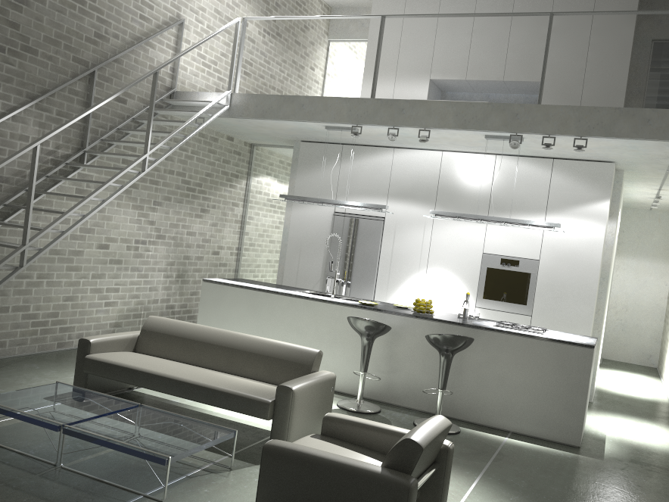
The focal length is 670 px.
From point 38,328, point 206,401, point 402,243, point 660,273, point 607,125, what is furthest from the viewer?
point 660,273

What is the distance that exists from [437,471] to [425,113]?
14.7ft

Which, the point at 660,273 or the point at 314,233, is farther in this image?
the point at 660,273

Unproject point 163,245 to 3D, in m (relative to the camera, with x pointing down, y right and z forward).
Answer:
(-0.07, -2.31, 9.01)

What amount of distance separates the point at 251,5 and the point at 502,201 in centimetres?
492

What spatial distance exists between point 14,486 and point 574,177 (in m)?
6.85

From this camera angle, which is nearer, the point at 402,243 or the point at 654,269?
the point at 402,243

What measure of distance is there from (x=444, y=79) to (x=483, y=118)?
165 inches

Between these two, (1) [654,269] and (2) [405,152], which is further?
(1) [654,269]

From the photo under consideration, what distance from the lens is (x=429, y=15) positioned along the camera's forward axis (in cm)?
745

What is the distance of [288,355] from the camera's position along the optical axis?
18.6 feet

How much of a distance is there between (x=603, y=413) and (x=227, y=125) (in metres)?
6.04

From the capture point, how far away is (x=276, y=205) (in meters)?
10.5

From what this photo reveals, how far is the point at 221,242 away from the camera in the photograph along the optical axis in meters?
10.3

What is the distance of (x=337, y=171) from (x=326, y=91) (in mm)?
3923

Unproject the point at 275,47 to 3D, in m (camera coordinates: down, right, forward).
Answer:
(-3.35, -0.98, 11.05)

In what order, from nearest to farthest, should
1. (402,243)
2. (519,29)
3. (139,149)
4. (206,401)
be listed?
(206,401), (139,149), (402,243), (519,29)

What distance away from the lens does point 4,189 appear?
260 inches

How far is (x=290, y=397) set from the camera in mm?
4917

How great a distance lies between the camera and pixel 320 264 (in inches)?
374

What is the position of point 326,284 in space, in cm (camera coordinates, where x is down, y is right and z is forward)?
(47, -11, 940)

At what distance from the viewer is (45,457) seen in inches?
171

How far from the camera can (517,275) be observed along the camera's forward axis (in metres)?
8.43
